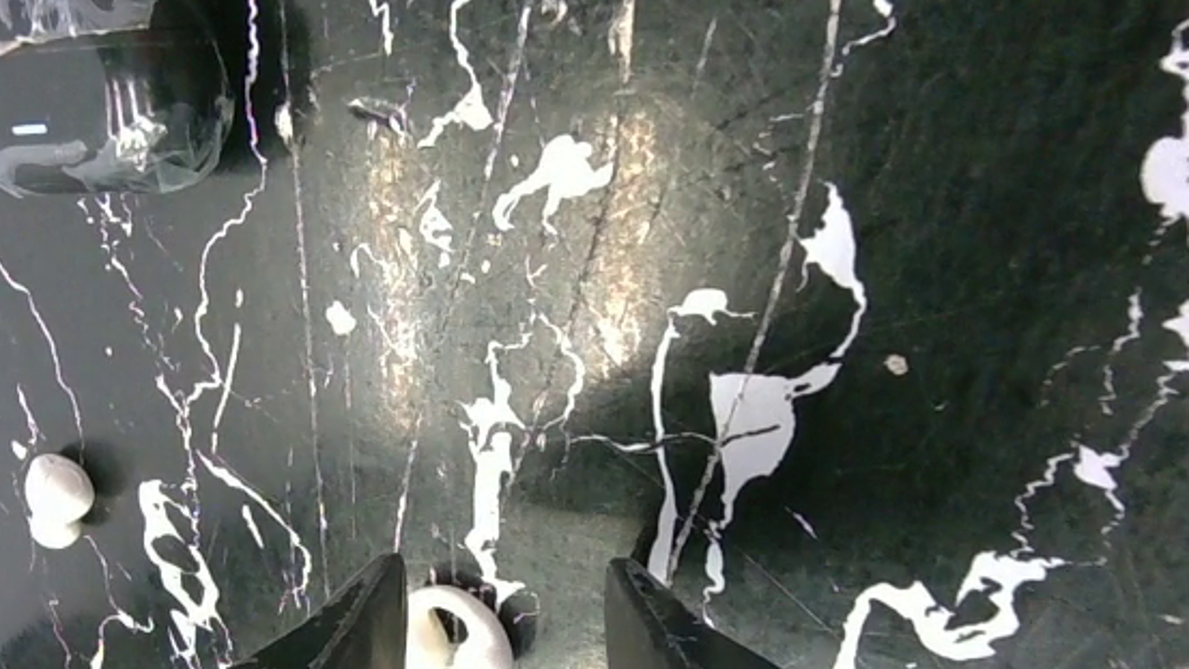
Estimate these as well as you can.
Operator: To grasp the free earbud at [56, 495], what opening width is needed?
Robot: 1.7 centimeters
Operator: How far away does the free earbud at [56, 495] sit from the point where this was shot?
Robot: 22.0 centimeters
